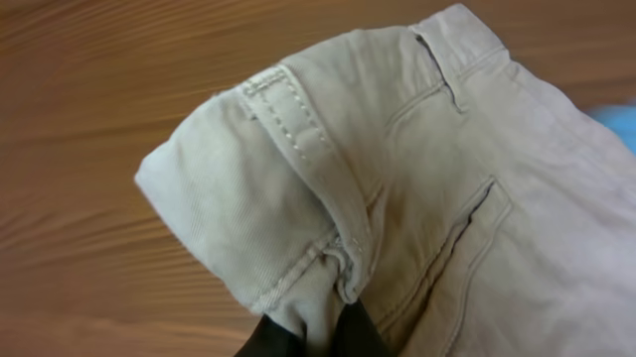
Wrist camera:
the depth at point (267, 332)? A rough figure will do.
Approximately 6 centimetres.
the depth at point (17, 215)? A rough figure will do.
Approximately 39 centimetres.
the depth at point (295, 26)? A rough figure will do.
Approximately 31 centimetres.
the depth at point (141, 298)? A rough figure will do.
Approximately 34 centimetres.
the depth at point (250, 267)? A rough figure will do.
Approximately 8 centimetres.
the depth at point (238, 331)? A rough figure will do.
Approximately 31 centimetres.
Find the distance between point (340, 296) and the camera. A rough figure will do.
Approximately 8 centimetres.
